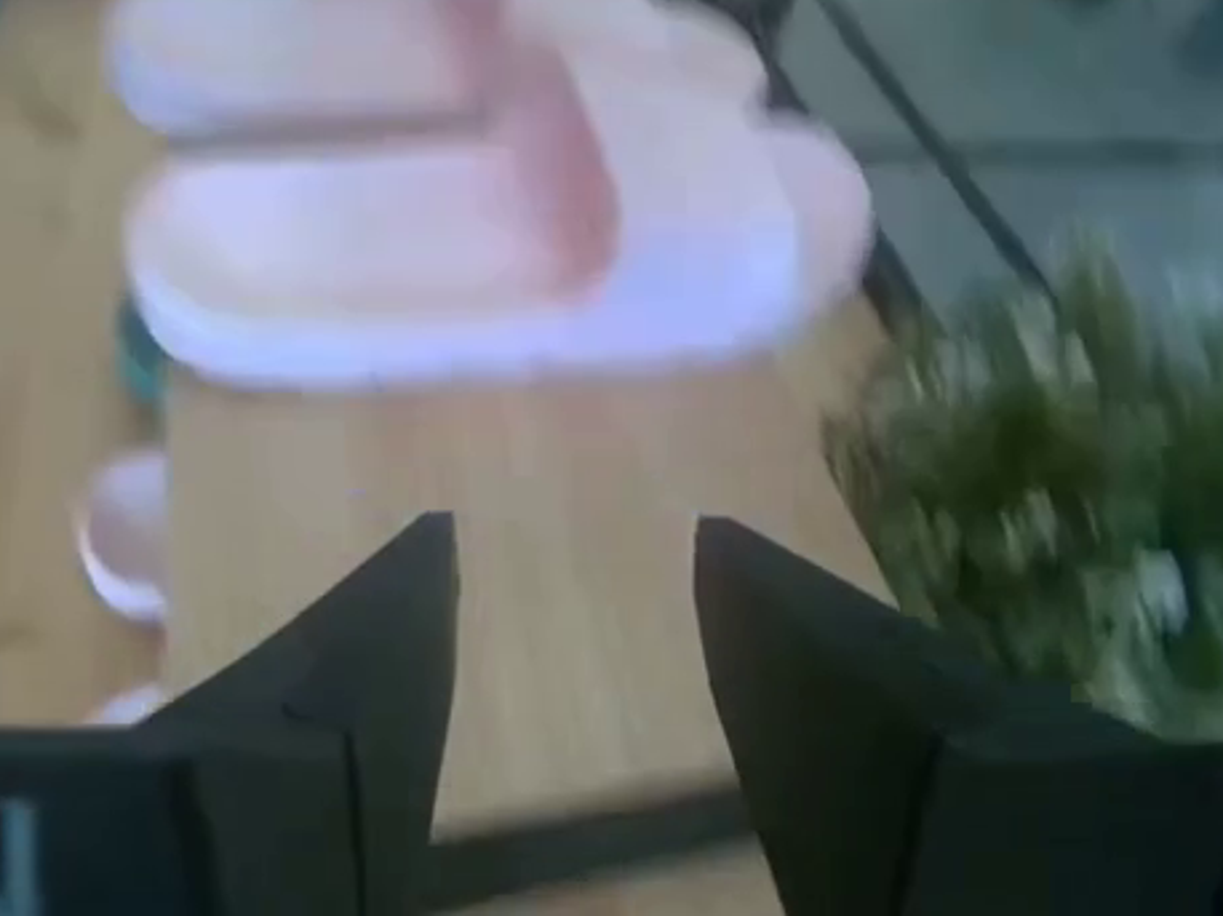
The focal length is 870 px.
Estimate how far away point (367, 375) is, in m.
0.260
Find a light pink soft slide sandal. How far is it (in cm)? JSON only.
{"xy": [567, 244], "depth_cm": 26.8}
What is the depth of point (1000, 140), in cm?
231.9
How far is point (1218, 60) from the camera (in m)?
2.759
